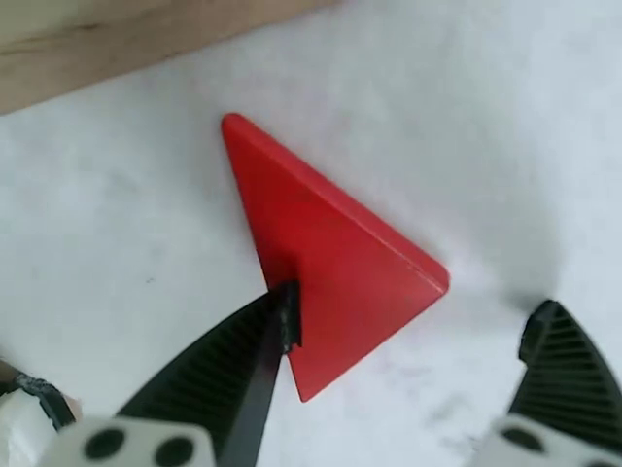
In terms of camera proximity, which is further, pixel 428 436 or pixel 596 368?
pixel 428 436

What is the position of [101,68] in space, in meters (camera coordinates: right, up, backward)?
(-0.056, 0.042, -0.112)

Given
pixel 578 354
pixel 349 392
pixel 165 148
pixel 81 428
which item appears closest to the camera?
pixel 81 428

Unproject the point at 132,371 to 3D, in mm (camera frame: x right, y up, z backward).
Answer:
(-76, -55, -176)

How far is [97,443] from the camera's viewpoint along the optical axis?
0.071 metres

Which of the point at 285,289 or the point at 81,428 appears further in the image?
the point at 285,289

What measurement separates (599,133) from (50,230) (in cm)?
16.0

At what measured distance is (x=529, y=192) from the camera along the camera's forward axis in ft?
0.339

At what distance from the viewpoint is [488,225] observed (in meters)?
0.110

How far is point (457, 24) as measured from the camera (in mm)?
89

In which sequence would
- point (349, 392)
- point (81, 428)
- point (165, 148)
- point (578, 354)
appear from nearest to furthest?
point (81, 428), point (578, 354), point (165, 148), point (349, 392)

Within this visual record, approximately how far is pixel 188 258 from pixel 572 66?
0.373 ft

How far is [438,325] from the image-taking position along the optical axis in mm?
129

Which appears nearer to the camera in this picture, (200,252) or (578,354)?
(578,354)

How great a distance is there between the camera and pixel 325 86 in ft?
0.334

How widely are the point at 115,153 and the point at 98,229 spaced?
30mm

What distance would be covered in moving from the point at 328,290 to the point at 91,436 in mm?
68

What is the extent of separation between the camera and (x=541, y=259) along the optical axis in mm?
111

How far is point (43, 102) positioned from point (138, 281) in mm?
61

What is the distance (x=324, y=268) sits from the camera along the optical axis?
0.122 meters

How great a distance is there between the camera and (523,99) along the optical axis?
0.094 meters

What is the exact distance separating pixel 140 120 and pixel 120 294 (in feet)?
0.221

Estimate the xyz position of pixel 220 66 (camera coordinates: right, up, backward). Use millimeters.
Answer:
(-24, 40, -105)
